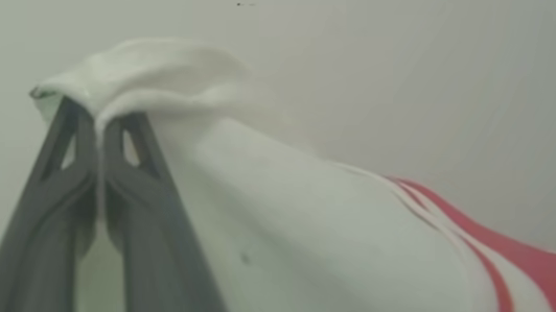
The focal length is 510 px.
the depth at point (367, 24)?
=> 46.2 cm
What depth does the camera see point (10, 29) at?
=> 35.1 cm
How far into the scene is point (357, 86), counting from the camera?
=> 46.7 cm
Report the point-to-point distance between point (346, 27) and point (292, 16).
=> 5.0 cm
Given 92 cm, is point (322, 44) nearer the camera than that? Write 1 for yes and 0 for no.
=> 1
What's the distance to point (346, 27) from the camera position?
=> 45.4 cm
